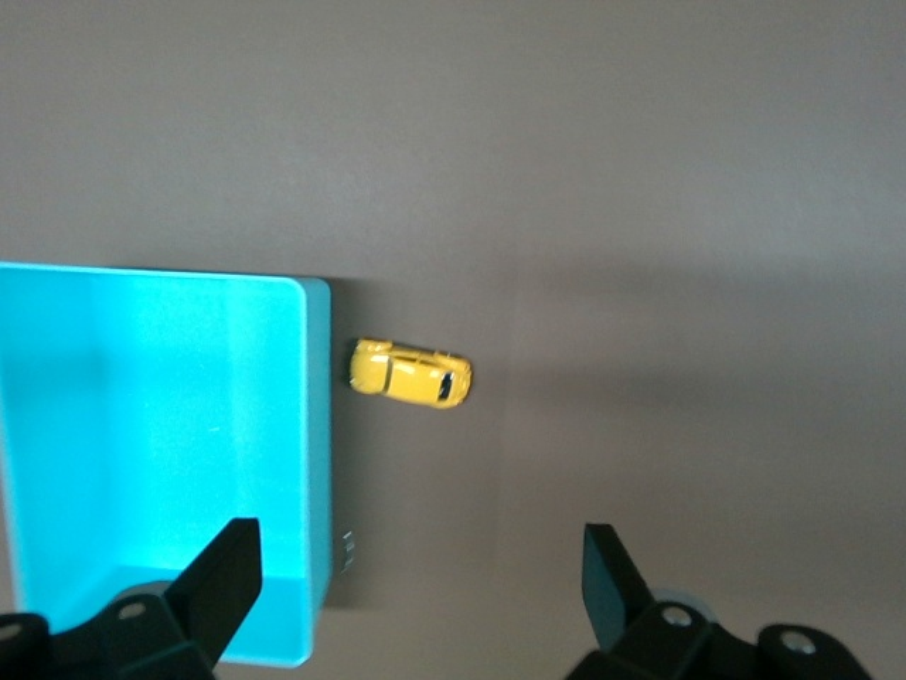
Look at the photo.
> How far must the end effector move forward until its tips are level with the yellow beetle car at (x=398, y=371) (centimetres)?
That'd be 30.6 cm.
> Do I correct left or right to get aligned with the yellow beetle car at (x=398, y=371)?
From what I can see, left.
